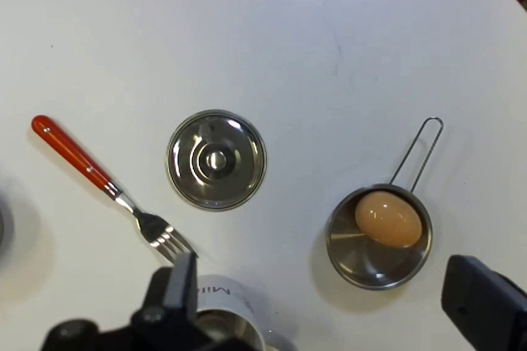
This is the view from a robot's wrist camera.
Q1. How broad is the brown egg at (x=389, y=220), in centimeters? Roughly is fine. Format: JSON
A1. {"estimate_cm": 4}

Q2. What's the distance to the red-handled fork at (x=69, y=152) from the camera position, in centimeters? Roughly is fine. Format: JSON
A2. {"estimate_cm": 41}

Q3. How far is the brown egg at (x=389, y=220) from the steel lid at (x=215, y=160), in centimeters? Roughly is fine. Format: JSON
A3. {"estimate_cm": 16}

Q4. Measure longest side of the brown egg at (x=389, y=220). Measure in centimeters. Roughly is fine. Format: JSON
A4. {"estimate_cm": 6}

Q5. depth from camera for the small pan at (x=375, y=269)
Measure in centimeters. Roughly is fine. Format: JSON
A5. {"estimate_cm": 42}

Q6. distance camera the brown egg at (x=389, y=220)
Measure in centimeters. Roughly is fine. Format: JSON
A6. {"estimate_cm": 40}

